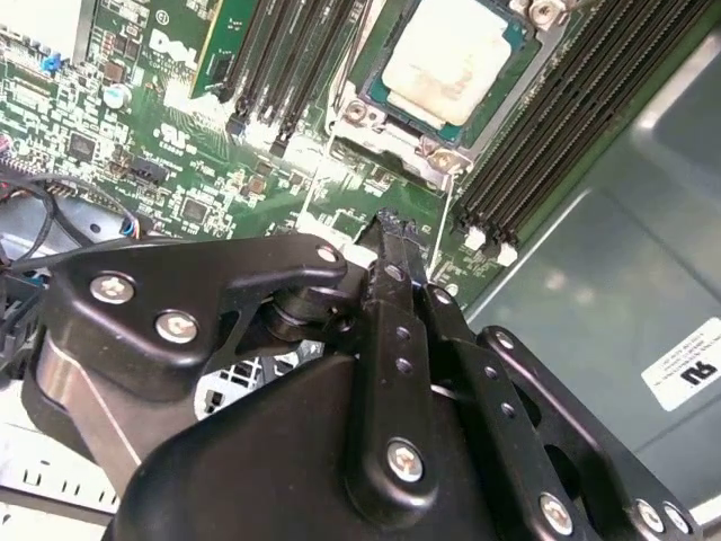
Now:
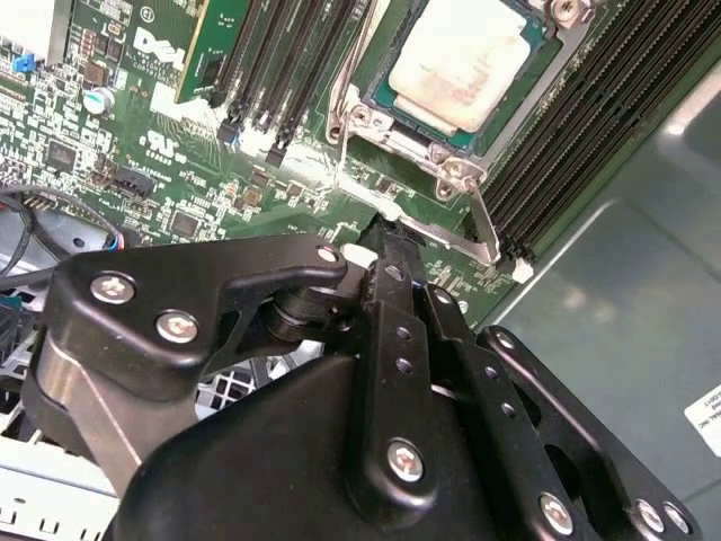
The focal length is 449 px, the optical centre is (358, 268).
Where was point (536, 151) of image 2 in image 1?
[519, 143]
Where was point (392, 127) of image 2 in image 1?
[386, 121]
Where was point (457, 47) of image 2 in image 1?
[445, 48]
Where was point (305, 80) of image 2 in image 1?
[306, 78]
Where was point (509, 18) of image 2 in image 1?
[492, 21]
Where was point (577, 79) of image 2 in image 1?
[555, 77]
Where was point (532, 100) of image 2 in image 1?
[514, 96]
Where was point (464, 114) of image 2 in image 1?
[452, 109]
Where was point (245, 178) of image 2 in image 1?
[250, 168]
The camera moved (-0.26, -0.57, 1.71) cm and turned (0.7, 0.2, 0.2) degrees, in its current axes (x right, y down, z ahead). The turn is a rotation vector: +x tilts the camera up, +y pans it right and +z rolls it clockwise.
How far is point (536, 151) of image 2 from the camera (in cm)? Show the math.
Same point in image 1: (519, 143)
Lens distortion: small
With the camera's turn undone = (519, 143) rotated by (-0.7, -0.2, -0.2) degrees = (516, 148)
Parallax in x = 516 − 536 = -20 px
Pixels from centre = 516 − 358 = 158 px
Depth = (focal length × move right − pixels from centre × move ahead) ÷ parallax = (449 × (-0.26) − 158 × 1.71) ÷ (-20) = (-116.74 − 270.18) ÷ (-20) = -386.92 ÷ (-20) = 19.3 cm
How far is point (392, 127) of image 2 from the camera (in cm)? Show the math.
Same point in image 1: (386, 121)
Lens distortion: small
With the camera's turn undone = (386, 121) rotated by (-0.7, -0.2, -0.2) degrees = (384, 127)
Parallax in x = 384 − 392 = -8 px, too small to triangulate
Depth by eye ≈ 18.4 cm
